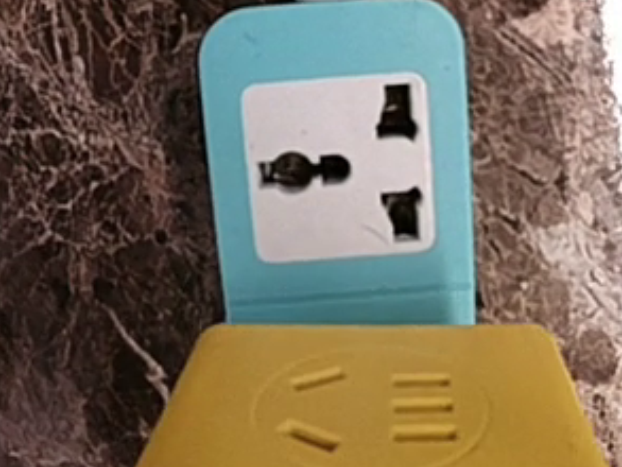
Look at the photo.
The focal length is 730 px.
> What distance separates the surface at <472, 56> from the surface at <601, 285> (cm)? Roughly is fine. Leave out the unit.
7
> Estimate the distance from the camera to the surface at <476, 427>. Answer in cm. Roughly is fine. Leave out the unit.
9
> From the camera, how far is the surface at <472, 56> (cm)? Roughly is fine. Leave out the unit.
16
